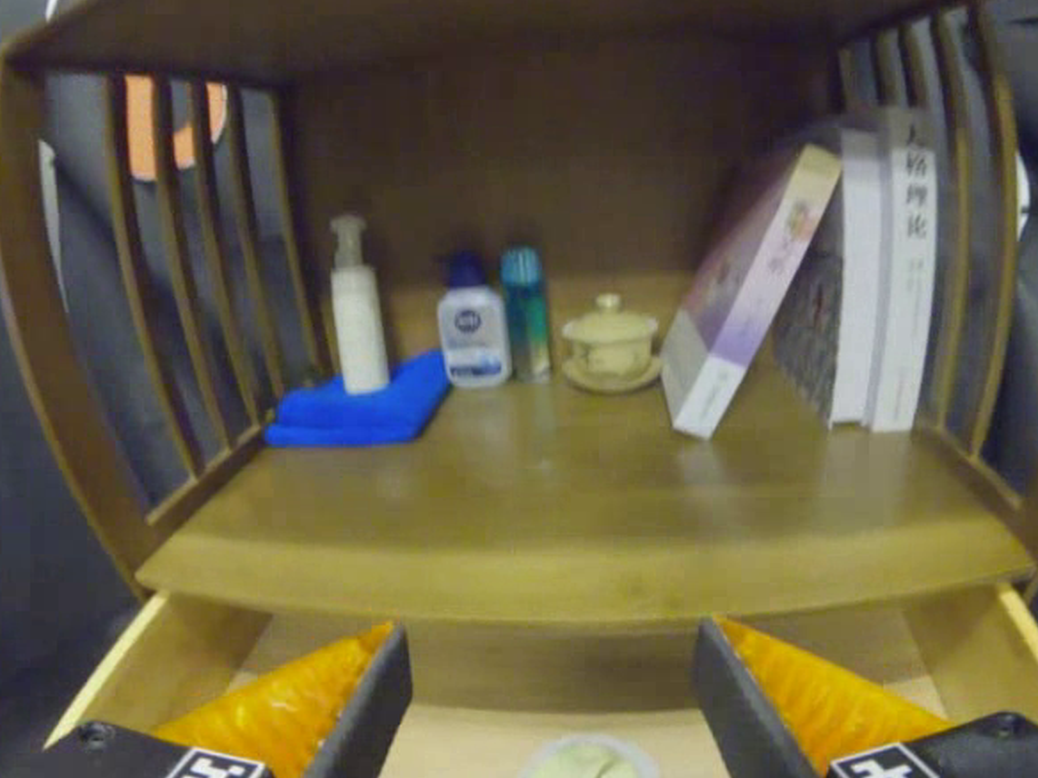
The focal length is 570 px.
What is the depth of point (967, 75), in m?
0.214
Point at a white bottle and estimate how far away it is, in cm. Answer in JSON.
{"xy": [359, 313], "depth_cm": 49.3}
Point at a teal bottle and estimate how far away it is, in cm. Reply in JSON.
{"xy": [525, 309], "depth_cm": 49.9}
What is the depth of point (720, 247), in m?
0.438
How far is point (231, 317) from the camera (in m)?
0.401
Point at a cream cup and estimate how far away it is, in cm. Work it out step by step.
Pixel: (614, 343)
Opposite edges: (560, 343), (654, 343)
Apparent size = 654 - 560 = 94 px
Actual size: about 7.9 cm
Depth = focal length * actual size / apparent size = 570 * 7.9 / 94 = 47.9 cm
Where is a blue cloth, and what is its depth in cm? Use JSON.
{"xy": [359, 411], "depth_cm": 43.6}
